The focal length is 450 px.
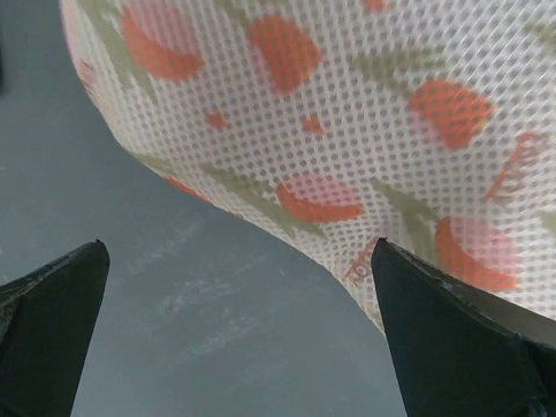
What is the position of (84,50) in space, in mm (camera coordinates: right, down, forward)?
(-64, -53, 144)

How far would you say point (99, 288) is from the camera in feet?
0.461

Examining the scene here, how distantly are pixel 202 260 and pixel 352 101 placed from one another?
0.118 meters

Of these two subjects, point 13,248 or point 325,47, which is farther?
point 13,248

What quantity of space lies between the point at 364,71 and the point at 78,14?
3.64 inches

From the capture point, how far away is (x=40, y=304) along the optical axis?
3.92 inches

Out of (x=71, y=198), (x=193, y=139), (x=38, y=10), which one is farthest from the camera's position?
(x=71, y=198)

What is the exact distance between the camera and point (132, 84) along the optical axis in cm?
14.3

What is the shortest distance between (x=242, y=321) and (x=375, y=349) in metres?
0.065

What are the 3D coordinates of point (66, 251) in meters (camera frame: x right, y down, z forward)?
(-0.110, 0.022, 0.228)

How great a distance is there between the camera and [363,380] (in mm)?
224

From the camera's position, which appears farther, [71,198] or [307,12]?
[71,198]

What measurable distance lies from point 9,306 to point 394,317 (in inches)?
3.90

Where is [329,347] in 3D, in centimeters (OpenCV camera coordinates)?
(2.5, 6.6, 22.1)

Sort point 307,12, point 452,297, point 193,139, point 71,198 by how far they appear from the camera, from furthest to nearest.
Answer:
point 71,198 → point 193,139 → point 307,12 → point 452,297

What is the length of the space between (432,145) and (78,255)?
105 mm

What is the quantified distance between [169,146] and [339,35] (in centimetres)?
6.6

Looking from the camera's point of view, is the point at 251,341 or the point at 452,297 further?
the point at 251,341

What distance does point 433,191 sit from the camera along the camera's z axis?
137 millimetres

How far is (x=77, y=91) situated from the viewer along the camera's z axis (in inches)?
7.77

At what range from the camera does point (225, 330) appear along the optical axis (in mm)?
228

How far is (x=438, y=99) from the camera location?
0.407 feet

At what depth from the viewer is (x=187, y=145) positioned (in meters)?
0.148
